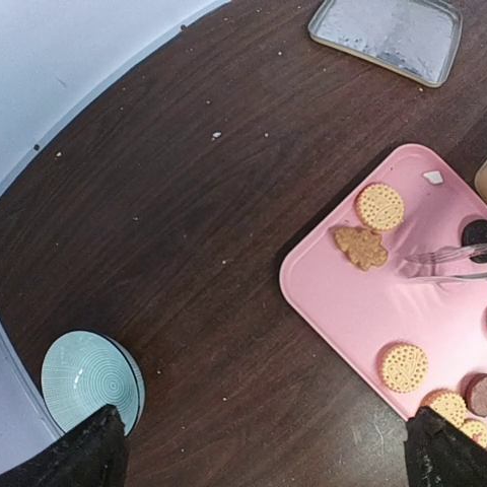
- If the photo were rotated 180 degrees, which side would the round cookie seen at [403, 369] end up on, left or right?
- Left
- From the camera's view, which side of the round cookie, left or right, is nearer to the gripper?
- Left
